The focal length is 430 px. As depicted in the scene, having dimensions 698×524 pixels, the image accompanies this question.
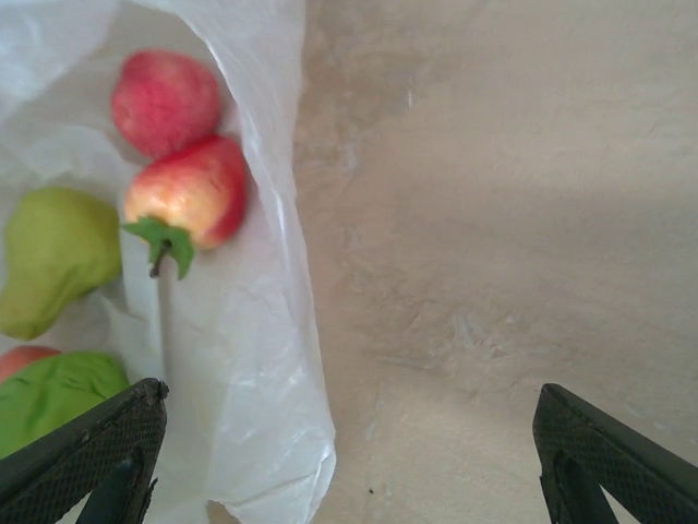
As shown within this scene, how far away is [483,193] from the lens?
19.0 centimetres

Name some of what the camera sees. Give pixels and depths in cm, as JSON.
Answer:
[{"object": "red fruit", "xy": [166, 100], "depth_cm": 21.4}, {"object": "red-yellow apple", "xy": [190, 191], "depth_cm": 20.7}, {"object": "green fruit", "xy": [55, 257], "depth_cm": 23.2}]

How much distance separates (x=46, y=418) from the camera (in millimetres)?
186

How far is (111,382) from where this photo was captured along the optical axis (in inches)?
8.36

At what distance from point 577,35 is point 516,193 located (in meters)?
0.08

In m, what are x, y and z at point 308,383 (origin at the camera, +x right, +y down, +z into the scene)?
(-0.018, 0.058, 0.201)

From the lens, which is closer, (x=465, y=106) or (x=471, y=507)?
(x=471, y=507)

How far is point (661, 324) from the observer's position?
0.15 metres

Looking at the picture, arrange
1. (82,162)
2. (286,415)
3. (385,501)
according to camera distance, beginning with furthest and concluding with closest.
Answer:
(82,162), (286,415), (385,501)

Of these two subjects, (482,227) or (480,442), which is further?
(482,227)

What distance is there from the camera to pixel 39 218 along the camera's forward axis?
0.23 meters

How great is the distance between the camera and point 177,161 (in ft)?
0.70

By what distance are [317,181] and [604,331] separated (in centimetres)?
14.9

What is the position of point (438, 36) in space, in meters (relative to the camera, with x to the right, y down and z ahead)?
(0.049, -0.117, 0.224)

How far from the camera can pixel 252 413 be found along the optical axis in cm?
20.9

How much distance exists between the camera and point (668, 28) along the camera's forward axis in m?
0.17

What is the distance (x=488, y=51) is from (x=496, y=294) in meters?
0.12

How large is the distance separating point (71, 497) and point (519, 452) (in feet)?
0.47
